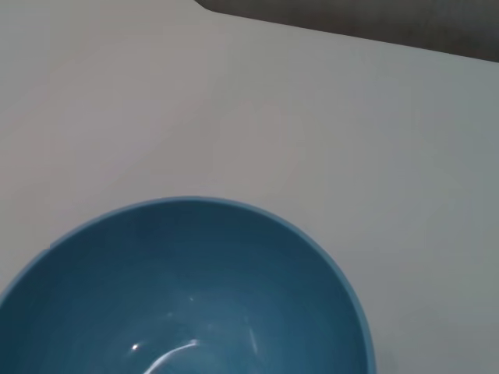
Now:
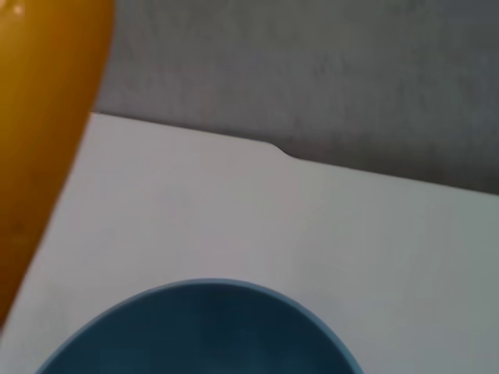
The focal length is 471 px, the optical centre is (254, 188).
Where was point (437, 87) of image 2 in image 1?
out of view
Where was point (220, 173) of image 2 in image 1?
[125, 19]
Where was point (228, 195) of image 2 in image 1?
[133, 41]
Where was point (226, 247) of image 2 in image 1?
[127, 91]
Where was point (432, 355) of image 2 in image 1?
[328, 185]
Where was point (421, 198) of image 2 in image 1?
[338, 45]
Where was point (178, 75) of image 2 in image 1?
out of view
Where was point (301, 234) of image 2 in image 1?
[210, 80]
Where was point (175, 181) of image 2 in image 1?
[73, 26]
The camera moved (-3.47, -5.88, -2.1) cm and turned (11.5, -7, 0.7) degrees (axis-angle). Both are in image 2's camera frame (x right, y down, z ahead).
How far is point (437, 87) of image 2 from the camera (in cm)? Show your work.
In image 1: out of view, so can't triangulate
Estimated depth: about 48.6 cm
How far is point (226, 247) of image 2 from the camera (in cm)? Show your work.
In image 1: (127, 91)
Lens distortion: small
Corrected for the turn = (127, 91) rotated by (-11.5, 7, -0.7) degrees = (189, 189)
Shift in y = 189 - 247 = -58 px
Pixels from centre = 189 - 188 = 1 px
Depth = (focal length * move down - pixels from centre * move ahead) / shift = (471 * (-5.88) - 1 * (-2.1)) / (-58) = (-2769.48 - (-2.1)) / (-58) = -2767.38 / (-58) = 47.7 cm
